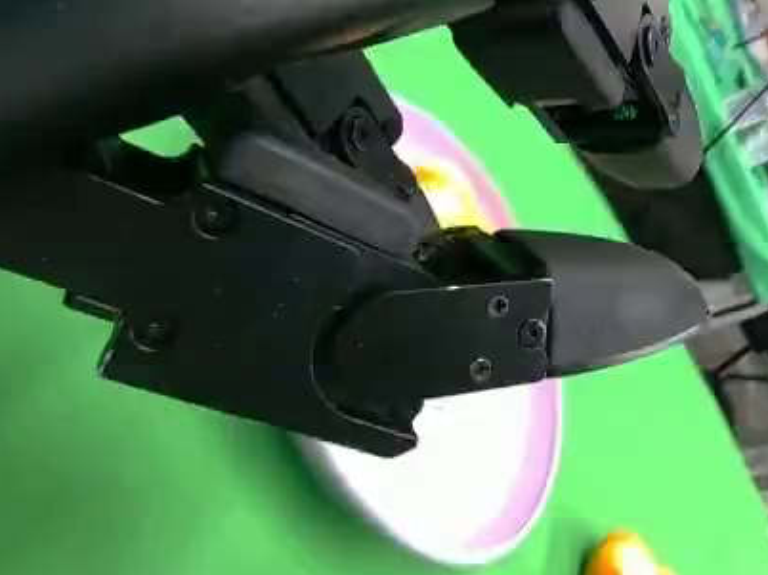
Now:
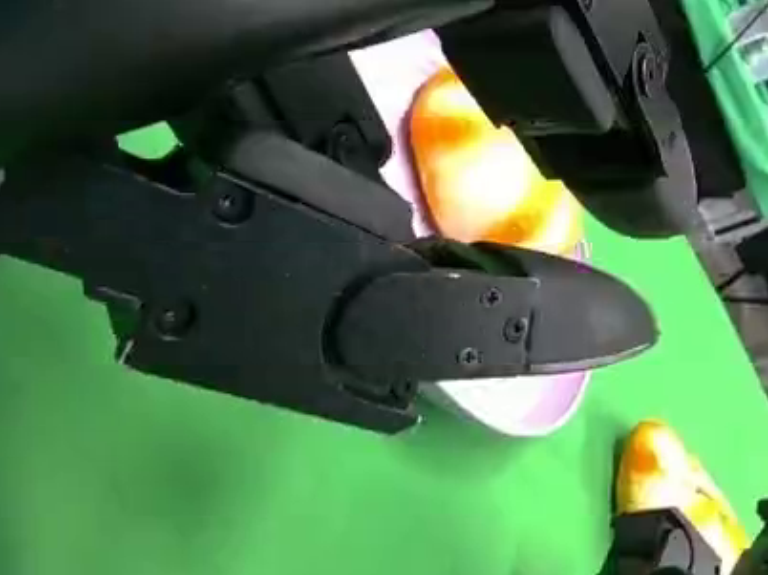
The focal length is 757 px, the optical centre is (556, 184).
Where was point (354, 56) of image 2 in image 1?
hidden
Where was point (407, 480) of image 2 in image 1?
out of view
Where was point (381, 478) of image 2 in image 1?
out of view
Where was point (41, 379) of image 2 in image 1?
out of view
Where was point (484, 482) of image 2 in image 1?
out of view
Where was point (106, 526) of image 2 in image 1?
out of view
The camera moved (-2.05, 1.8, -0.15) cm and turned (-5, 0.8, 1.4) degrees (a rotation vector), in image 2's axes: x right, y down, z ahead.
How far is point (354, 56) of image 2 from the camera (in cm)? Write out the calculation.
Match in image 1: hidden, so can't triangulate
Depth ≈ 30.9 cm
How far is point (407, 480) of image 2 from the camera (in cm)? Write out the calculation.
Match in image 1: out of view, so can't triangulate
Depth ≈ 25.1 cm
